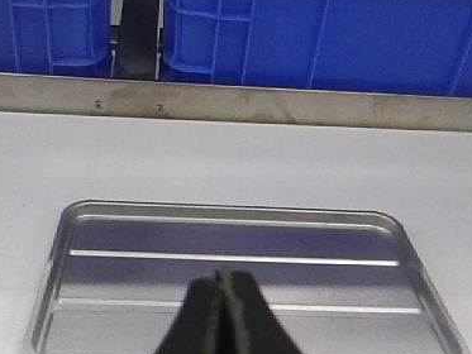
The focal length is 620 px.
lateral offset of the tray at [316, 238] from the gripper fingers (meters)?
0.069 meters to the right
Work out how far the tray at [316, 238] is from the camera's viewpoint. In meters, please.
0.436 meters
